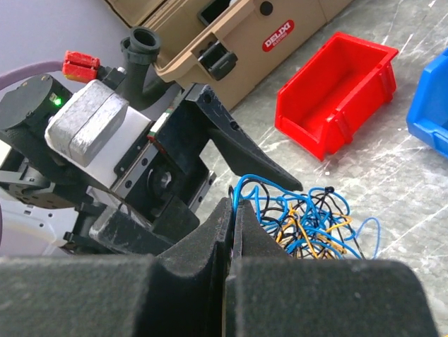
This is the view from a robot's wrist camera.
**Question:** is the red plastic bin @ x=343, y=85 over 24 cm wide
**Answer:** No.

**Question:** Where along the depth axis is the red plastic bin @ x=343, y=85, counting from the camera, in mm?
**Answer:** About 535 mm from the camera.

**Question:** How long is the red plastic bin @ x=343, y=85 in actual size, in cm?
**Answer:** Somewhere around 18.7 cm.

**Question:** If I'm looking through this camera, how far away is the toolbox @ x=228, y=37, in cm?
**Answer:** It's about 54.1 cm away.

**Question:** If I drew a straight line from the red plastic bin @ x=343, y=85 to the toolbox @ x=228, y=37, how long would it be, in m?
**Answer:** Around 0.218 m, point to point.

